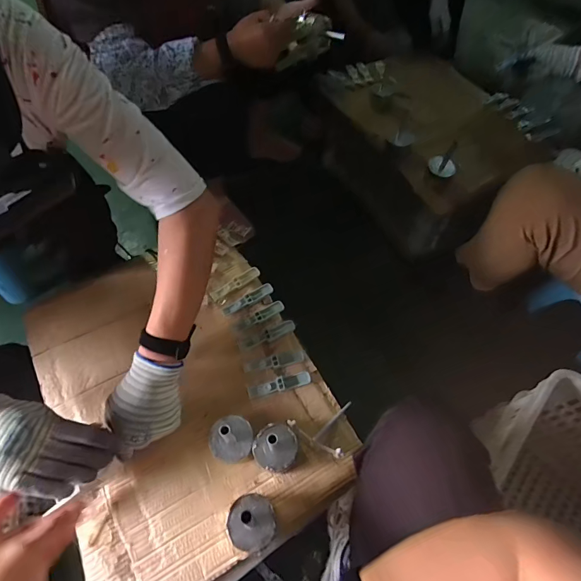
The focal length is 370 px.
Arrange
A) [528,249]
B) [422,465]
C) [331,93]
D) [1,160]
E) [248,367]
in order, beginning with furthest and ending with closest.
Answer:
1. [331,93]
2. [528,249]
3. [248,367]
4. [422,465]
5. [1,160]

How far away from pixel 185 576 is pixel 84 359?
356 mm

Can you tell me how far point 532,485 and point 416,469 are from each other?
0.81 meters

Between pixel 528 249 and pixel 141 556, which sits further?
pixel 528 249

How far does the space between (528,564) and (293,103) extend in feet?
4.96

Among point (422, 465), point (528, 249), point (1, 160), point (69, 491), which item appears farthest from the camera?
point (528, 249)

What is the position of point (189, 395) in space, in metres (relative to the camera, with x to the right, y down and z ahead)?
(-0.164, 0.171, 0.600)

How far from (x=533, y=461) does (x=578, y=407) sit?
0.845 ft

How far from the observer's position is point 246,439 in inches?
20.51

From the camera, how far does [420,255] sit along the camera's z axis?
127.5 cm

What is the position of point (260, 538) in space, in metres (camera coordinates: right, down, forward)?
(-0.037, 0.309, 0.458)

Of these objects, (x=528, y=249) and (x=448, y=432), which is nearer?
(x=448, y=432)

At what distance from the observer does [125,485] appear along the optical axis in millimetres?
518

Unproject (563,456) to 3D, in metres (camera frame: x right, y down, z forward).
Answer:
(0.625, 0.382, 0.843)

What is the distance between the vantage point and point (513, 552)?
299 mm

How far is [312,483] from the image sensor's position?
52.8cm

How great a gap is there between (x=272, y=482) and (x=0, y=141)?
513 mm

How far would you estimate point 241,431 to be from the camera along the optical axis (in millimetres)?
526

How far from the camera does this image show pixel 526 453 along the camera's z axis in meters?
0.91

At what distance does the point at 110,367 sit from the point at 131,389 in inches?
5.10

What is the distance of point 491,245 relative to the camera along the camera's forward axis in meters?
0.99

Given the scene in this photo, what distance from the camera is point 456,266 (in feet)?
3.76

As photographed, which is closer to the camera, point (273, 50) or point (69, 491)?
point (69, 491)
